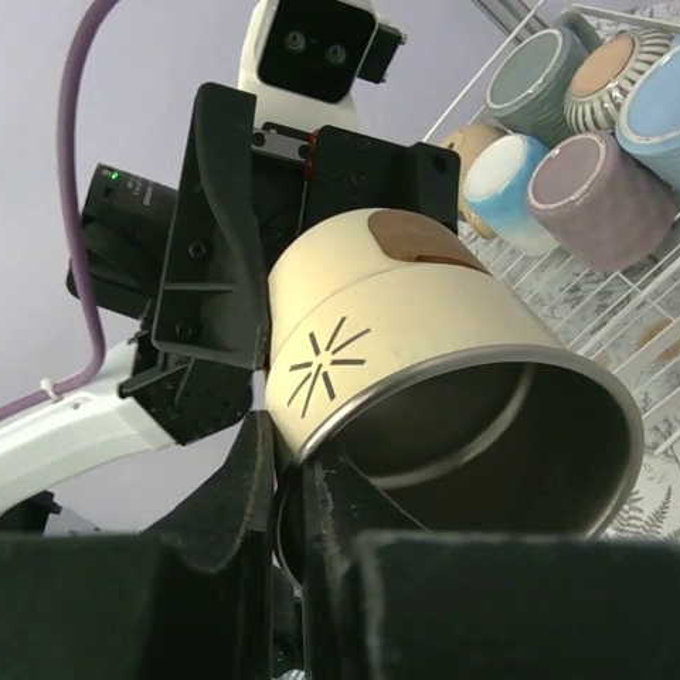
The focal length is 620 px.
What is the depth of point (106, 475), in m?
0.832
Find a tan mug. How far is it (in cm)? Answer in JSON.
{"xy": [478, 418], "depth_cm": 16.1}
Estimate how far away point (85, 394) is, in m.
0.381
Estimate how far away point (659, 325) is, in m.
0.513
